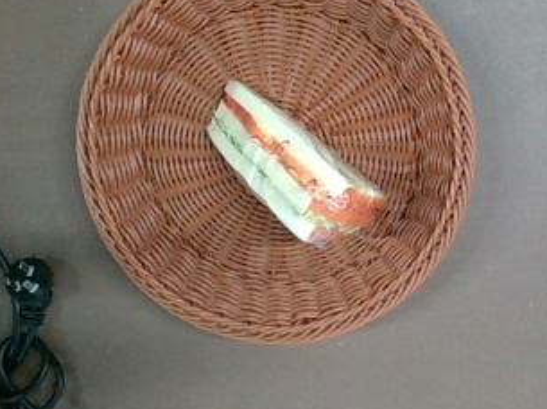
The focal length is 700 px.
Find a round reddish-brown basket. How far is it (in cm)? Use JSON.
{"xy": [293, 20], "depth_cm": 53.2}
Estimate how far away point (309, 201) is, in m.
0.446
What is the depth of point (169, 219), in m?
0.560
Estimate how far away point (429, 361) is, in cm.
60.2
